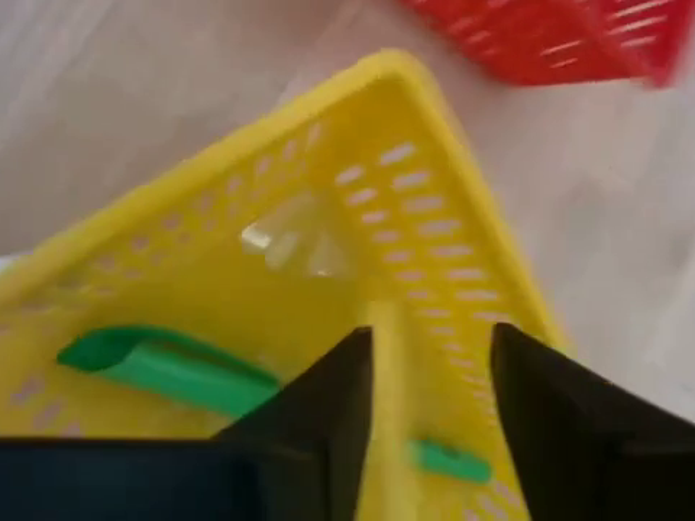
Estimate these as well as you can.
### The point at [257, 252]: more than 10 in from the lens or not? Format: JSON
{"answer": false}

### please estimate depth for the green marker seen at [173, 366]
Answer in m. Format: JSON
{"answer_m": 0.134}

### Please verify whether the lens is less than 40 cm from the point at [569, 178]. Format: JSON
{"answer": true}

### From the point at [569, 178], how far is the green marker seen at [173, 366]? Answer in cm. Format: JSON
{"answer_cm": 15.8}

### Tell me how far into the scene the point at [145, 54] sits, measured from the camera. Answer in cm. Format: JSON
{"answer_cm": 13.1}

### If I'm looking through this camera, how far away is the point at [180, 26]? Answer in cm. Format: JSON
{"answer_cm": 13.3}

